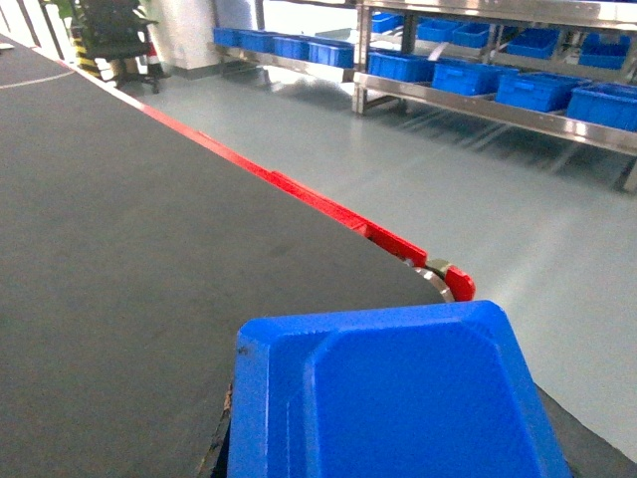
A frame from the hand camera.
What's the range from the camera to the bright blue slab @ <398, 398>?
6.5 cm
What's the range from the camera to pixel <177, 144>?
81.5 cm
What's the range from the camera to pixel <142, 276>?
47.8 cm
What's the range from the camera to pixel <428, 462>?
6.2 cm
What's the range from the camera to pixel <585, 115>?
220.6 cm
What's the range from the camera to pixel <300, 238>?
54.1 cm
